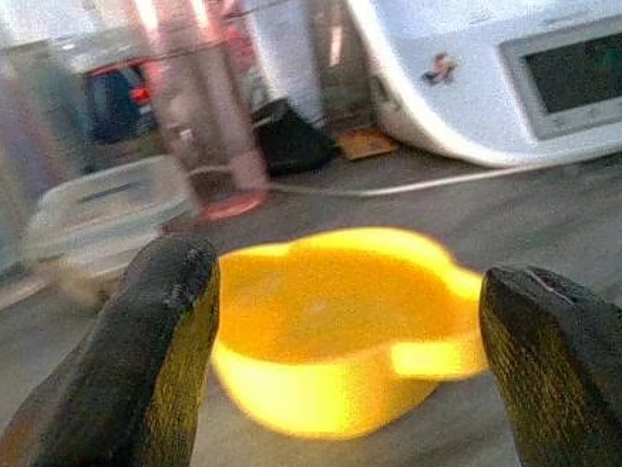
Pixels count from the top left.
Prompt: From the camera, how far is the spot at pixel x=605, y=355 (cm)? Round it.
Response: ~7 centimeters

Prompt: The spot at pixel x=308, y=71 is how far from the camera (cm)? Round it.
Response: ~57 centimeters

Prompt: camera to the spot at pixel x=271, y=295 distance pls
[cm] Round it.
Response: ~27 centimeters

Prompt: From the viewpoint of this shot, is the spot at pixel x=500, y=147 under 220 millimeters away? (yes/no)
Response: No

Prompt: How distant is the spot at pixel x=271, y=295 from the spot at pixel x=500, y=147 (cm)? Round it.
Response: ~22 centimeters

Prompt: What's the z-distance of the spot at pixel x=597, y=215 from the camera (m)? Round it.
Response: ~0.36 meters

